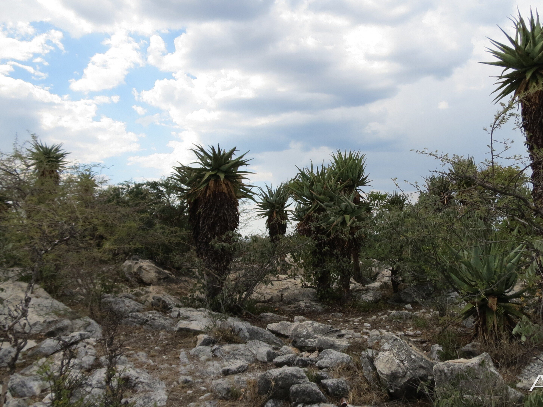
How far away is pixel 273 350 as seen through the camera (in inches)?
297

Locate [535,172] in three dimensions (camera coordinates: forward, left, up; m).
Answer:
(8.08, -5.24, 0.62)

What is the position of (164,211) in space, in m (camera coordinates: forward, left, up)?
(17.96, 4.35, -0.33)

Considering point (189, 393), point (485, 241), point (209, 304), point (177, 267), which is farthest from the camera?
point (177, 267)

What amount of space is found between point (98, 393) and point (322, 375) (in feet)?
9.46

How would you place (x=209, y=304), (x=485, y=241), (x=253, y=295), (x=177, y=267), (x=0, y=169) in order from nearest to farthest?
(x=485, y=241) → (x=0, y=169) → (x=209, y=304) → (x=253, y=295) → (x=177, y=267)

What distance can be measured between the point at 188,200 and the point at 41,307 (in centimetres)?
463

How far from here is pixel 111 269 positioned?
1136cm

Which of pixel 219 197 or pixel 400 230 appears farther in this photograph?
pixel 219 197

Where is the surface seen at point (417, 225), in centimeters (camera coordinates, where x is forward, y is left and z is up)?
(918, -321, -48)

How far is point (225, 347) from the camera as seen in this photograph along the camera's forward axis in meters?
7.98

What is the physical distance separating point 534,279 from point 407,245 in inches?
189

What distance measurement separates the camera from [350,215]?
40.7ft

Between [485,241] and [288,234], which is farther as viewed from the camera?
[288,234]

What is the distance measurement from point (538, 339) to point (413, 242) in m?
5.37

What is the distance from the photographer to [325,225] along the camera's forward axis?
12044 millimetres

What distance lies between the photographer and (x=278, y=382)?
5.51m

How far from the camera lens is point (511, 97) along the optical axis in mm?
9695

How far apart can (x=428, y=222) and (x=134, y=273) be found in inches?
410

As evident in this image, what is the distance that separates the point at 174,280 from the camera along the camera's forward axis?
1556 centimetres

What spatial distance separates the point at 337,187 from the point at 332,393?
7.98 m

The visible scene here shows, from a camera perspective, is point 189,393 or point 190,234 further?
point 190,234

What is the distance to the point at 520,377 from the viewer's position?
5668 mm
